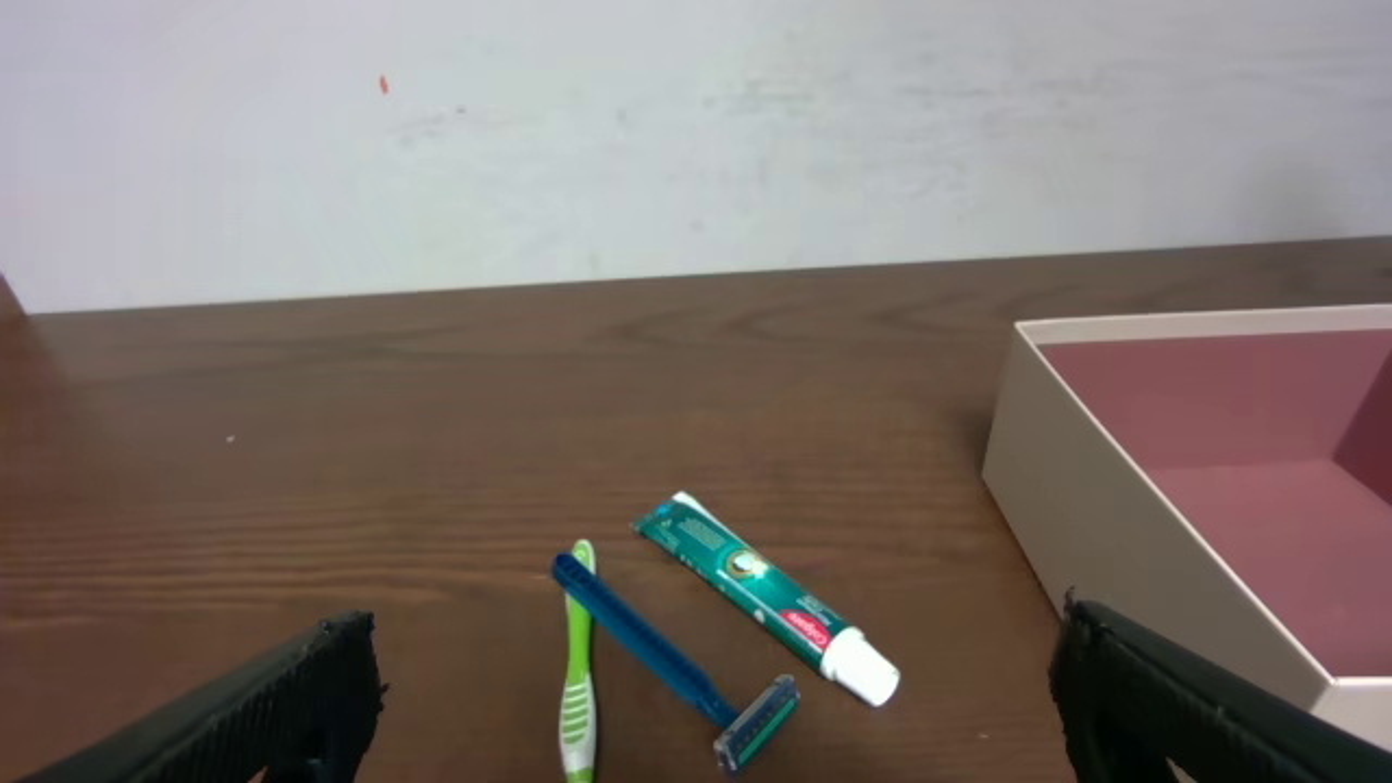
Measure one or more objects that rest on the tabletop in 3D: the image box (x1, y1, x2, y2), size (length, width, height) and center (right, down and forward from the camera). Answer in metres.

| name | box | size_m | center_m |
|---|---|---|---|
| green toothpaste tube | [635, 492, 900, 707] | [0.133, 0.025, 0.020] | [0.027, 0.086, 0.301] |

